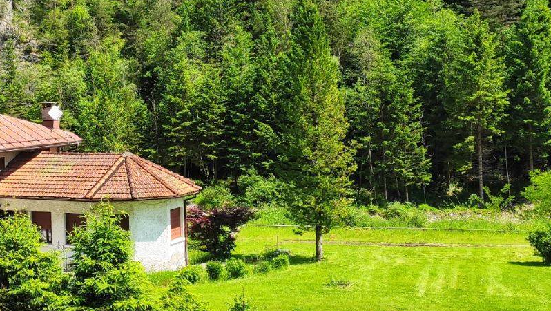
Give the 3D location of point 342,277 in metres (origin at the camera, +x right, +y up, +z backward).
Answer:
(2.77, -5.16, -29.18)

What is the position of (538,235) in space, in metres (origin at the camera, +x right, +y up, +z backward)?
(11.79, -3.54, -32.10)

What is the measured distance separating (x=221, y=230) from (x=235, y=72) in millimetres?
24310

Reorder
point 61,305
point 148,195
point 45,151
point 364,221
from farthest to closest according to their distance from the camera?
point 364,221 → point 45,151 → point 148,195 → point 61,305

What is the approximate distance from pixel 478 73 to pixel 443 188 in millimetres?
9432

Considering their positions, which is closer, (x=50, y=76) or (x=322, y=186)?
(x=322, y=186)

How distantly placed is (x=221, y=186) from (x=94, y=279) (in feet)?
120

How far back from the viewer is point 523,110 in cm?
5289

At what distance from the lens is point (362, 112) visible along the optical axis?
173 feet

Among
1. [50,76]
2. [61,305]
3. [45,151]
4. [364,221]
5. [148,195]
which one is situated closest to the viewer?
[61,305]

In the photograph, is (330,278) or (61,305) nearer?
(61,305)

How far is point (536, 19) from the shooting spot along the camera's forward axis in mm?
55232

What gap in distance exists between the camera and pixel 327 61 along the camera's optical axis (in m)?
36.5

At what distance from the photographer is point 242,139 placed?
5225 centimetres

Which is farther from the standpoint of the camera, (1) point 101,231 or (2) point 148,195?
(2) point 148,195

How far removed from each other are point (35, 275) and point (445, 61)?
45456 mm

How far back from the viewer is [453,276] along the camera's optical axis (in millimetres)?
29449

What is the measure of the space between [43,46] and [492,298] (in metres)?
52.5

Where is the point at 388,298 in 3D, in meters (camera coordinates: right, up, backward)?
(4.06, -5.22, -25.53)

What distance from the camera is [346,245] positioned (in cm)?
3785

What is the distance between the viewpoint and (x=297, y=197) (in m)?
33.7

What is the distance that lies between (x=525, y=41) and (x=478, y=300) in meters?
35.0

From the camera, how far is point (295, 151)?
34.0m
